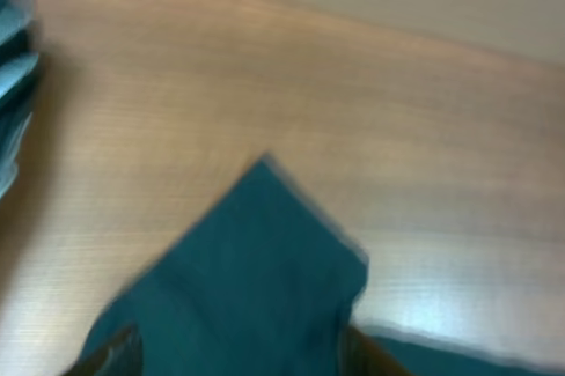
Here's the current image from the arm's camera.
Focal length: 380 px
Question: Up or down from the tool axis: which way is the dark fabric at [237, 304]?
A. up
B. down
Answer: B

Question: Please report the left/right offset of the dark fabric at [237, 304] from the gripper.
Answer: Left by 0.3 centimeters.

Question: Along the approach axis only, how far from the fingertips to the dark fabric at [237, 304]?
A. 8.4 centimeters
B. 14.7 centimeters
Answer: B

